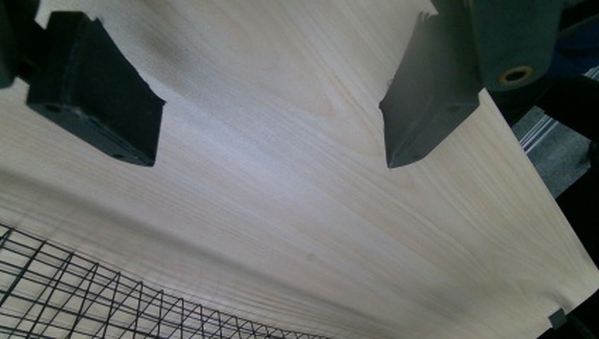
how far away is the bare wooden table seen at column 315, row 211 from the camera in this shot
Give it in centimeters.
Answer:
The bare wooden table seen at column 315, row 211 sits about 18.9 centimeters away.
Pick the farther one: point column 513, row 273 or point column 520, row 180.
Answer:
Point column 513, row 273 is further away.
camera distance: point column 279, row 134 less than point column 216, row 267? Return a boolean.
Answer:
true
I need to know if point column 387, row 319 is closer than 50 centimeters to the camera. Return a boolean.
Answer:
true
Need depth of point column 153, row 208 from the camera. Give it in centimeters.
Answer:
15.7 centimeters, roughly.
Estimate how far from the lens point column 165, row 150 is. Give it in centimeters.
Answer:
14.5 centimeters.
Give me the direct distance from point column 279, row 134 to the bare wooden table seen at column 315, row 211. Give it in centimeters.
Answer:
It comes to 5.7 centimeters.
